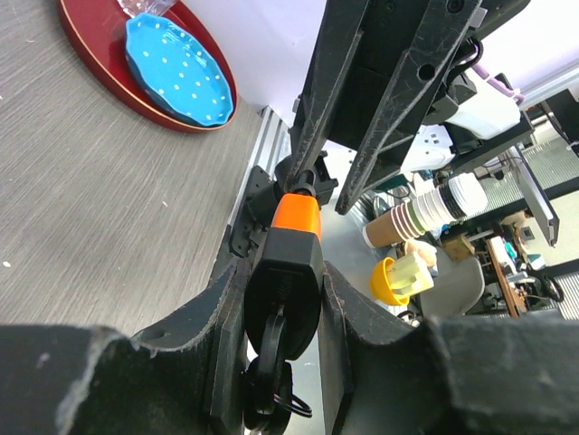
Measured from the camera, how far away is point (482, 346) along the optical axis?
0.033 metres

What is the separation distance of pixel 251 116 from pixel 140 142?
0.980 ft

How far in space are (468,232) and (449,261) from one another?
458 mm

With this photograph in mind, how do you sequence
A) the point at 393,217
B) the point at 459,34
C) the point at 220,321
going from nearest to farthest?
the point at 220,321 → the point at 459,34 → the point at 393,217

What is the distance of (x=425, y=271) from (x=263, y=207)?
415 millimetres

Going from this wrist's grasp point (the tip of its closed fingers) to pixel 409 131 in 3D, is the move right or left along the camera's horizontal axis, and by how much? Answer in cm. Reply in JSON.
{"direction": "right", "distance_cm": 7.3}

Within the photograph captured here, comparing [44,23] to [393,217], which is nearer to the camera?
[44,23]

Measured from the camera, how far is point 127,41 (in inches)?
18.86

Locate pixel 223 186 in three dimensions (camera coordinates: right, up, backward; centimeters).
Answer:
(-10.5, 5.2, -56.2)

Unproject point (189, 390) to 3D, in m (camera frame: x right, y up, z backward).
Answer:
(-0.009, -0.015, -0.031)

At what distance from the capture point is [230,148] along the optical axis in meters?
0.616

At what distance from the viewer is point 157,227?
433mm

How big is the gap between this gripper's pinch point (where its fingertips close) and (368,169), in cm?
6.0

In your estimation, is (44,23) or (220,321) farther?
(44,23)

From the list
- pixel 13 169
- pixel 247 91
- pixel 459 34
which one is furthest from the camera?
pixel 247 91

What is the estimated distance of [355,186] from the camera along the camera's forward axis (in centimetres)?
16.7

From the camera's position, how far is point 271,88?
753 mm

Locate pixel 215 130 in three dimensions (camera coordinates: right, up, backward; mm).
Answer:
(-119, 142, -564)

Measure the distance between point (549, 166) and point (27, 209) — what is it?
5091 mm

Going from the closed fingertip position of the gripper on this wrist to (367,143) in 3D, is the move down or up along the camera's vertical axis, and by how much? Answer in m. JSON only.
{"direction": "up", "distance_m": 0.053}

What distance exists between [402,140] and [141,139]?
0.376 meters

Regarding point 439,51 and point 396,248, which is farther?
point 396,248

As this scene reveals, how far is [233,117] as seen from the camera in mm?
664

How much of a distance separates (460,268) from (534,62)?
1824mm

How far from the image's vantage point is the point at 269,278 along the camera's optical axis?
10.8cm

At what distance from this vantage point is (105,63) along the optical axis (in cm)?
46.6

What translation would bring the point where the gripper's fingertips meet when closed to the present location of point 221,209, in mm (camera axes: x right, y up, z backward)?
(-101, 33, -386)
